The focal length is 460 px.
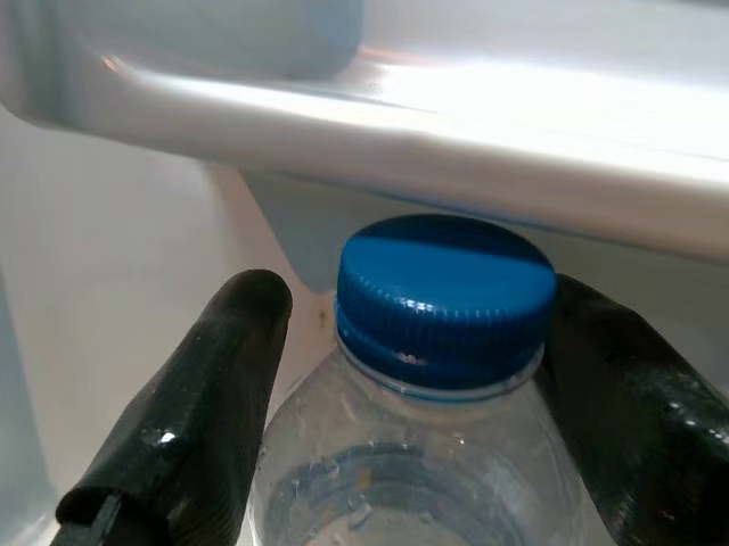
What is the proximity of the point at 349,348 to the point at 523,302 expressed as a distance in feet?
0.088

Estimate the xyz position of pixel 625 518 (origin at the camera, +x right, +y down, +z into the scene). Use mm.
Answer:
(37, 36, 65)

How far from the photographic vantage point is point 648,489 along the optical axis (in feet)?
0.200

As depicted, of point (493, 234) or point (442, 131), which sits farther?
point (493, 234)

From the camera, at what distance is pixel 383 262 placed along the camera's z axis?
6.8 centimetres

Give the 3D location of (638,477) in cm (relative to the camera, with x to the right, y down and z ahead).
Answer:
(3.7, 2.9, 6.3)

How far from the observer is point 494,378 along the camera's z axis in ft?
0.216

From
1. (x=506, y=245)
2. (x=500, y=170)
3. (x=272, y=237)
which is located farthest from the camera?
(x=272, y=237)

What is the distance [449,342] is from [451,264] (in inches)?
0.51

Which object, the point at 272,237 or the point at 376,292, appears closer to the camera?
the point at 376,292

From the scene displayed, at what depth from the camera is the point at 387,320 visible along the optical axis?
62 millimetres

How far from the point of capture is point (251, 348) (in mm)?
69

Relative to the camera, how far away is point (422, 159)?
0.055m

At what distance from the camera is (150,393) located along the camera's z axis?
6.0 centimetres

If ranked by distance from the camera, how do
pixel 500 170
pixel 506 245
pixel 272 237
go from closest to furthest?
1. pixel 500 170
2. pixel 506 245
3. pixel 272 237

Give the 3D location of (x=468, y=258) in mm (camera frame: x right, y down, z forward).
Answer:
(15, -1, 69)

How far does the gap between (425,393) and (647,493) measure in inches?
1.26

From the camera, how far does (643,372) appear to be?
6.2 centimetres

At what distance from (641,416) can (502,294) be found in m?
0.024

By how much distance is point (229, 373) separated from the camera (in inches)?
2.49

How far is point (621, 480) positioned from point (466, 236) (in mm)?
42

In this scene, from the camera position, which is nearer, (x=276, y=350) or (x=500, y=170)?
(x=500, y=170)
